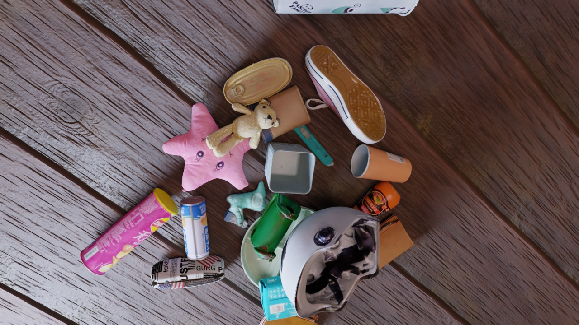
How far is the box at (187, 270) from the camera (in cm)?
94.0
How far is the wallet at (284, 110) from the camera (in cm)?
89.2
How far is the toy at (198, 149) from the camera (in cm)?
87.0
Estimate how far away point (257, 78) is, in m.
0.837
